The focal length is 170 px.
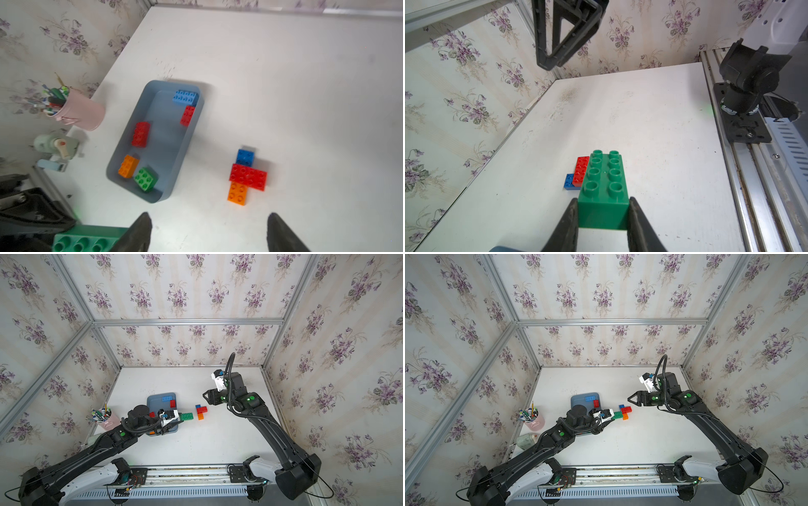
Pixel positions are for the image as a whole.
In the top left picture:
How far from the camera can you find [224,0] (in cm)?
57.9

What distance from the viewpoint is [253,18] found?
0.487 m

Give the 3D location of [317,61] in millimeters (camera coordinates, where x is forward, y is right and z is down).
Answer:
(370, 257, -133)

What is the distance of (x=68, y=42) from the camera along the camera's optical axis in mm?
601

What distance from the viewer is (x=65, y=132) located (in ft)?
2.216

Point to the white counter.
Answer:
[330, 105]

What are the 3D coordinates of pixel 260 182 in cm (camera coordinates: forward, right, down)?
(30.0, 10.4, 9.2)

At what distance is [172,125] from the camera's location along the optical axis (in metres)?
0.458

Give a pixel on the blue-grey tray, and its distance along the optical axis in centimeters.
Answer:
(163,138), 45.3 centimeters

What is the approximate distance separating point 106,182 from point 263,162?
0.416 metres

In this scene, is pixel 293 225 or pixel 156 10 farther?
pixel 156 10

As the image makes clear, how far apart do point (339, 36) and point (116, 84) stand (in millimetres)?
659

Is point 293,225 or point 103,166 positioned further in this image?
point 103,166

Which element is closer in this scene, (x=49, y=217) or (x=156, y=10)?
(x=49, y=217)

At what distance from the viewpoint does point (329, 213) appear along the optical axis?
0.900 feet

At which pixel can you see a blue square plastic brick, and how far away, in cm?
(245, 157), 33.7 cm

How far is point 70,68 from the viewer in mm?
628

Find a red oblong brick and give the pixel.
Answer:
[247, 177]

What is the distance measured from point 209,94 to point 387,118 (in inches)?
13.74

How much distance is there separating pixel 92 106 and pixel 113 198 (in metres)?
0.277

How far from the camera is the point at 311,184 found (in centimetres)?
29.7

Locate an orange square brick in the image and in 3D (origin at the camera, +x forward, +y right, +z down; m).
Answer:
[237,193], at (0.321, 0.070, 0.118)
